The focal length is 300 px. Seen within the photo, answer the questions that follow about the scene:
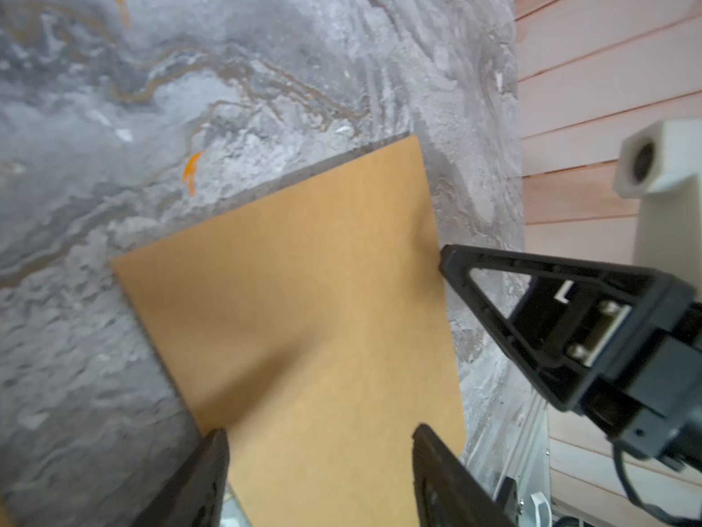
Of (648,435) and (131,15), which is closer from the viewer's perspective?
(131,15)

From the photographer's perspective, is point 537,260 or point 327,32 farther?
point 537,260

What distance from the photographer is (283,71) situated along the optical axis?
0.368 feet

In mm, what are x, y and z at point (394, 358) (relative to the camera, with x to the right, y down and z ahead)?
(24, 50, 172)

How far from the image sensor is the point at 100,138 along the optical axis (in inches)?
2.75

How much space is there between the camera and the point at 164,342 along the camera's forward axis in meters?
0.081

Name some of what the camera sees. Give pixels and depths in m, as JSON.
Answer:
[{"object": "bag", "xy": [315, 296], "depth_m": 0.125}]

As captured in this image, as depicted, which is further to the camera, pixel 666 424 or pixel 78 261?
pixel 666 424

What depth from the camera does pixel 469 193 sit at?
0.842ft

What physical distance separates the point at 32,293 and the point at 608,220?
54.3 centimetres

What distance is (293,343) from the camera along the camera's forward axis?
116 millimetres

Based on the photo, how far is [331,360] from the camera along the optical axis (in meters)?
0.133

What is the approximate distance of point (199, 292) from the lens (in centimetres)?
8.8

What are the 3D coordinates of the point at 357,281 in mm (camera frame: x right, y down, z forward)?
(2, 8, 145)

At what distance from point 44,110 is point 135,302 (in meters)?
0.046

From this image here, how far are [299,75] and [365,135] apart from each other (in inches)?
1.72

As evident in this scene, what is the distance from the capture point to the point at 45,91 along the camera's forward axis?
0.204 feet
